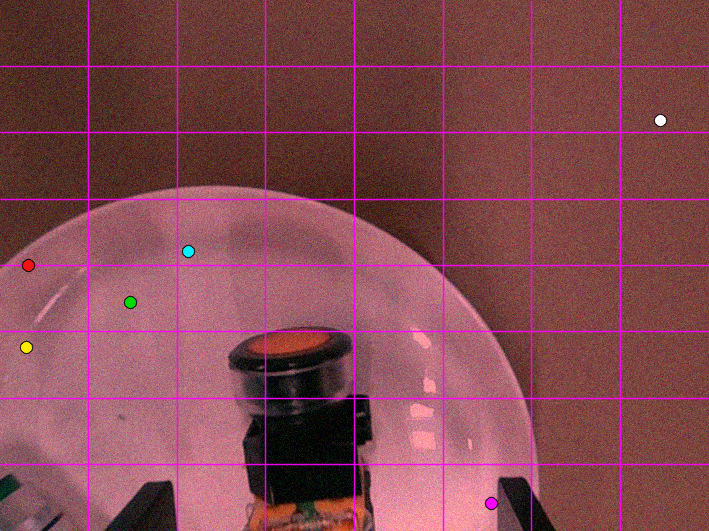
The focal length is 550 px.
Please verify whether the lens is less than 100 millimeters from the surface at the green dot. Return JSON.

{"value": false}

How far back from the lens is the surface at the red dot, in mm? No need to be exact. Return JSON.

{"value_mm": 158}

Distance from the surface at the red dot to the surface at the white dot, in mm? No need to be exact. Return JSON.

{"value_mm": 192}

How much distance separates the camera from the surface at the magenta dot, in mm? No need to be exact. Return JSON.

{"value_mm": 171}

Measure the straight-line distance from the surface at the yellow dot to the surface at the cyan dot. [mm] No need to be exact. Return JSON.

{"value_mm": 59}

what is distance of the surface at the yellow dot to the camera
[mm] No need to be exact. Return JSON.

{"value_mm": 169}

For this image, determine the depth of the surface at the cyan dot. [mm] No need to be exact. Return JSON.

{"value_mm": 165}

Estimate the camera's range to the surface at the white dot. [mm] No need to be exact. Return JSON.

{"value_mm": 165}

